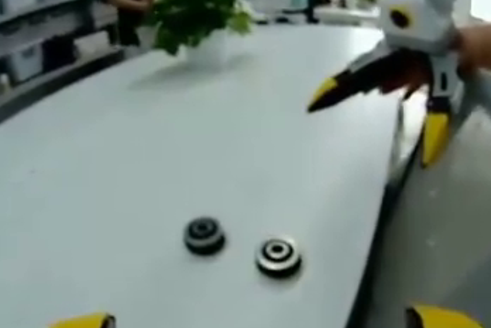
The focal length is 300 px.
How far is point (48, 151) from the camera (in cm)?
54.1
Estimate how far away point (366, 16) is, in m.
2.869
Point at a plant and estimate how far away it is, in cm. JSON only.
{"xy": [186, 13], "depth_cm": 77.6}
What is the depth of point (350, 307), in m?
0.239
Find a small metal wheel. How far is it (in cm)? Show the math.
Pixel: (203, 238)
Edge pixels: (184, 236), (225, 236)
Size in pixels = 225 - 184 = 41 px
Real size ≈ 4.3 cm
Depth = focal length · real size / size in pixels = 300 · 4.3 / 41 = 31.5 cm
